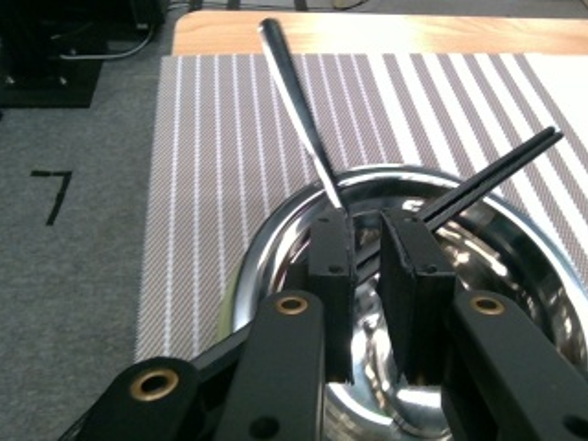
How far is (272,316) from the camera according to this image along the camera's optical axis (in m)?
0.068

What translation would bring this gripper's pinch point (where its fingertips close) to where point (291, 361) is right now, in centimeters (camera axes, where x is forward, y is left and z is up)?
(-5.4, 2.0, -1.3)

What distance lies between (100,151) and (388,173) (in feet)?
3.603

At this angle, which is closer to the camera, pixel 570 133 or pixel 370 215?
pixel 370 215

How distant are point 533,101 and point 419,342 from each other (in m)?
0.285

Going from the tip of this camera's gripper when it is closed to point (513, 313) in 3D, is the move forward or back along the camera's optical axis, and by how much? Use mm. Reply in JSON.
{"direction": "back", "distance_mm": 47}

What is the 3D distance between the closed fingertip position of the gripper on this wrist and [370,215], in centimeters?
7.3

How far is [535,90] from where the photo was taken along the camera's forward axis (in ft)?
0.958

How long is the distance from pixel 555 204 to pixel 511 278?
0.099 m

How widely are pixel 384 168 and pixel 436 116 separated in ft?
0.400

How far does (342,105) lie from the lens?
0.275m

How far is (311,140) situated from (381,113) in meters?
0.125

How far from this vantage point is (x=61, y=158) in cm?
109.5

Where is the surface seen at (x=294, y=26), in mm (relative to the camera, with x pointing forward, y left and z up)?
(352, -1, 171)

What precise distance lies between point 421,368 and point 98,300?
3.068 ft

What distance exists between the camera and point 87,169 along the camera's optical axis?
1.076 meters

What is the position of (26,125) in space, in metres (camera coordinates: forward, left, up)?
(1.155, 0.729, 0.259)

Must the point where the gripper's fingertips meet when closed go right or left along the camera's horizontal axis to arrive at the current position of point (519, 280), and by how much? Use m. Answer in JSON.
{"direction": "right", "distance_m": 0.079}

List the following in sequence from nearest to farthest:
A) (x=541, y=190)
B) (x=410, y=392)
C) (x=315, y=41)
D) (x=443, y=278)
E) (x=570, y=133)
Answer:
(x=443, y=278), (x=410, y=392), (x=541, y=190), (x=570, y=133), (x=315, y=41)

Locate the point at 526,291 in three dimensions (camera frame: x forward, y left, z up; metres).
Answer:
(0.164, -0.101, -0.031)

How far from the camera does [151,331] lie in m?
0.190

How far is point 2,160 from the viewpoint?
3.575 feet

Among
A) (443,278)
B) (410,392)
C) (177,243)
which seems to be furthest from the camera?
(177,243)

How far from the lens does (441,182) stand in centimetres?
17.5

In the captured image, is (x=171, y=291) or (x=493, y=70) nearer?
(x=171, y=291)

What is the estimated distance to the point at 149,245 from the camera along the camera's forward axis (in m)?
0.214
